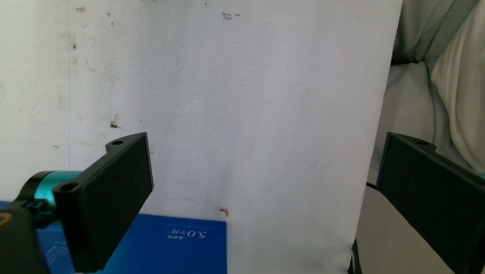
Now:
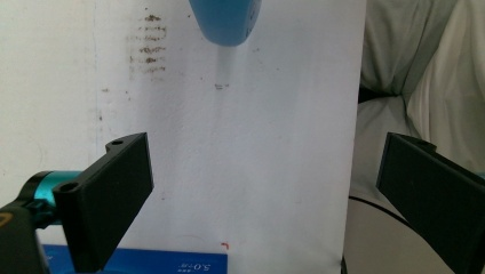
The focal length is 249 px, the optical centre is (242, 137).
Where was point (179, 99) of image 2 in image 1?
[176, 29]
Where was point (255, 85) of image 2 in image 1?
[272, 17]
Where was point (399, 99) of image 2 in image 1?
[422, 66]
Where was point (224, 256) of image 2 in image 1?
[223, 223]
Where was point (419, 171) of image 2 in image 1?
on the gripper
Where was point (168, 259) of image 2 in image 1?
[156, 224]
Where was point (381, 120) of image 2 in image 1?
[400, 86]
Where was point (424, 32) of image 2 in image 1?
out of view
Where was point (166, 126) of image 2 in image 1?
[159, 62]
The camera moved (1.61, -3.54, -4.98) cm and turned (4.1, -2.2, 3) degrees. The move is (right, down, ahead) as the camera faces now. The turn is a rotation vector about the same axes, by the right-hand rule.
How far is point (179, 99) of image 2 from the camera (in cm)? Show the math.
Match in image 1: (176, 29)
Lens distortion: small
Corrected for the turn = (176, 29) rotated by (-4.1, 2.2, -3) degrees = (183, 54)
Parallax in y = 54 − 99 = -45 px
Pixels from centre = 54 − 137 = -83 px
Depth = (focal length × move down − pixels from centre × move ahead) / parallax = (249 × (-3.54) − (-83) × (-4.98)) / (-45) = (-881.46 − 413.34) / (-45) = -1294.8 / (-45) = 28.8 cm
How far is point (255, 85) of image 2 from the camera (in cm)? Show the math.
Match in image 1: (272, 17)
Lens distortion: small
Corrected for the turn = (272, 17) rotated by (-4.1, 2.2, -3) degrees = (275, 36)
Parallax in y = 36 − 85 = -49 px
Pixels from centre = 36 − 137 = -101 px
Depth = (focal length × move down − pixels from centre × move ahead) / parallax = (249 × (-3.54) − (-101) × (-4.98)) / (-49) = (-881.46 − 502.98) / (-49) = -1384.44 / (-49) = 28.3 cm
